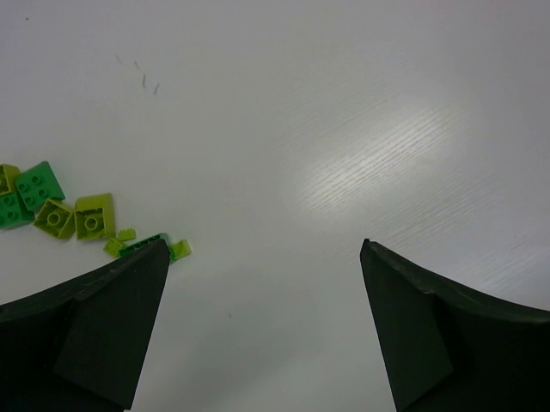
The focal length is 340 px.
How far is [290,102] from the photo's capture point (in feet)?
1.208

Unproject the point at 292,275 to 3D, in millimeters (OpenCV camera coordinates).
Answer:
(15, 73, 354)

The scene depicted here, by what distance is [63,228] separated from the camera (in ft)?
1.117

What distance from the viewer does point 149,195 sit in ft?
1.196

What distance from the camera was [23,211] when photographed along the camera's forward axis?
0.352m

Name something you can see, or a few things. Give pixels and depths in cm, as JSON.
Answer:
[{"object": "table", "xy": [344, 129], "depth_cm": 36.4}, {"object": "loose legos", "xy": [60, 210], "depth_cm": 34.9}]

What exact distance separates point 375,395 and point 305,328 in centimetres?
9.8

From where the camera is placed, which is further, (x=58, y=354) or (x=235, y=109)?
(x=235, y=109)

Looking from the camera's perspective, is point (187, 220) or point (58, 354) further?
point (187, 220)

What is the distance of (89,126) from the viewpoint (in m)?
0.372

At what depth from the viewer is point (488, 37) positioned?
0.368 m

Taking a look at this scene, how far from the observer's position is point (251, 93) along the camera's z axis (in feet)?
1.215

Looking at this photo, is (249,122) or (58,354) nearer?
(58,354)

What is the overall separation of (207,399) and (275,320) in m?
0.108

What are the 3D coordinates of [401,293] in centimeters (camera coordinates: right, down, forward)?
(3.7, 2.6, 10.2)

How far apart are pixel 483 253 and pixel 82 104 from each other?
1.528 feet

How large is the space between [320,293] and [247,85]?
0.239m

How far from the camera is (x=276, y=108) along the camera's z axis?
36.8cm
